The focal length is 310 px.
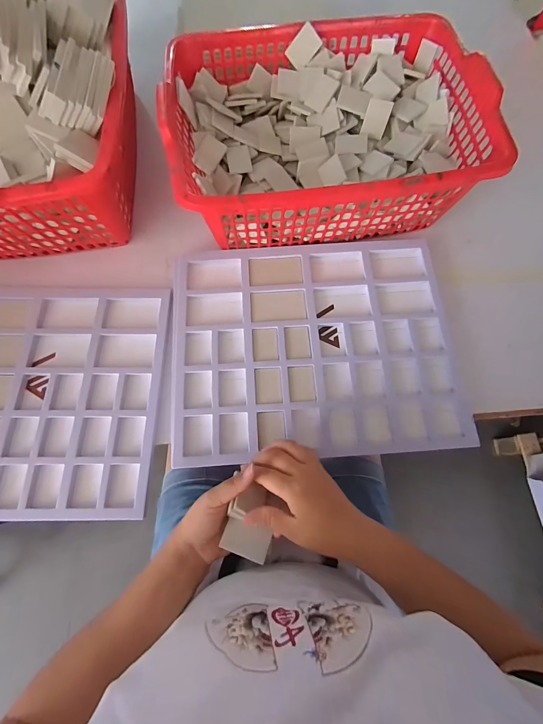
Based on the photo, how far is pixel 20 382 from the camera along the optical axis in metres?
0.482

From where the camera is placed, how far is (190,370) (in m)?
0.470

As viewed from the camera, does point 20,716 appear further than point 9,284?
No

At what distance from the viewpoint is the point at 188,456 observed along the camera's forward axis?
43.2cm

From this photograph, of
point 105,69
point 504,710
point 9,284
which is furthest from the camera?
point 9,284

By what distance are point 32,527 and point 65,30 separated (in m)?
1.374

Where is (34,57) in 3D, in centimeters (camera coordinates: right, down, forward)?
(-31.7, -40.9, 40.4)

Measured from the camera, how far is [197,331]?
487 mm

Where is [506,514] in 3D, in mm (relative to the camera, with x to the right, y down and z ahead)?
(834, 540, 1125)

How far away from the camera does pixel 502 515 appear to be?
1135 mm

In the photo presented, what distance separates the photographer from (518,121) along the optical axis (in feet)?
2.588

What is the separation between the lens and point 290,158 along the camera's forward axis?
1.782 feet

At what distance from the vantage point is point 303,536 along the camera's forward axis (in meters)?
0.328

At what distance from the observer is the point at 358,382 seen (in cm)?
47.1

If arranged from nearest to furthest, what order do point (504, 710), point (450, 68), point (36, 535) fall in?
point (504, 710) < point (450, 68) < point (36, 535)

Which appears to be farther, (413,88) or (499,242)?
(499,242)

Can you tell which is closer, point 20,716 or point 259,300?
point 20,716

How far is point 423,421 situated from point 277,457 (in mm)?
239

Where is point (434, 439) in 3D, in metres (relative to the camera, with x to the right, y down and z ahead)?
(0.238, 0.111, 0.459)

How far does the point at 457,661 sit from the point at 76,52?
0.771 metres

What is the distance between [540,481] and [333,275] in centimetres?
106.7

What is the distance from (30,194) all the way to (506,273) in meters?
1.052

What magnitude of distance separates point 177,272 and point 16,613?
130.4 cm
